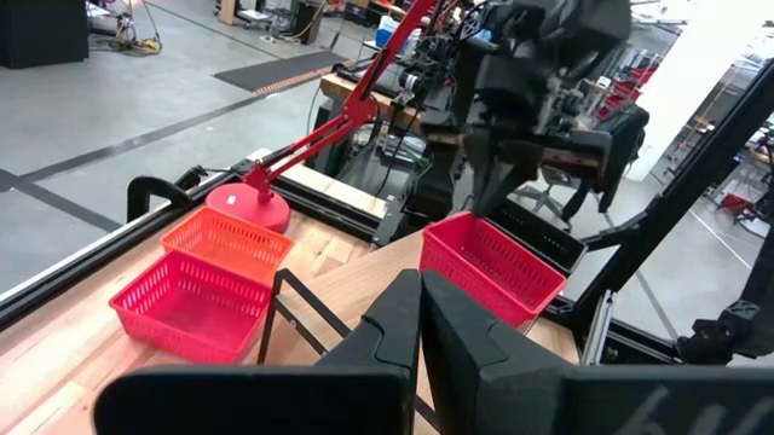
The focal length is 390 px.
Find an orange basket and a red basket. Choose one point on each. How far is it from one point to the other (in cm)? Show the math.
Orange basket: at (213, 236), depth ≈ 62.2 cm
Red basket: at (191, 307), depth ≈ 51.4 cm
Difference across the image ≈ 9.2 cm
Depth difference = 62.2 − 51.4 = 10.8 cm
Distance = √(difference across the image² + depth difference²) = √(9.2² + 10.8²) = 14.2 cm
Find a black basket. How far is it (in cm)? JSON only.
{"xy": [560, 249], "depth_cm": 57.5}
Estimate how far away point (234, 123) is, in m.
3.038
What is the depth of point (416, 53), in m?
1.878
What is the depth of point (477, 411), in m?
0.061
